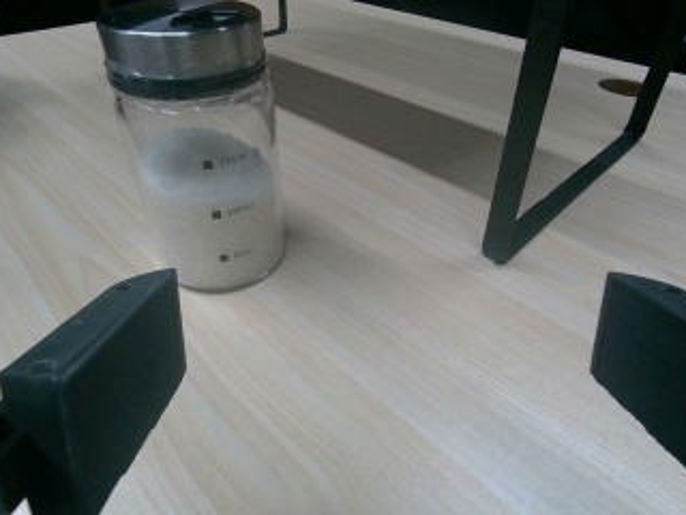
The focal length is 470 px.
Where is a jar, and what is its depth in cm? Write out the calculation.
Pixel: (196, 151)
Endpoints: (136, 154), (275, 131)
Span in pixels = sqrt((275 - 136)**2 + (154 - 131)**2) = 141 px
True span ~ 5.9 cm
Depth = focal length * true span / span in pixels = 470 * 5.9 / 141 = 19.7 cm
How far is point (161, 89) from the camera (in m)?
0.172
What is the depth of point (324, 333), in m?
0.207
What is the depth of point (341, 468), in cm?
15.9
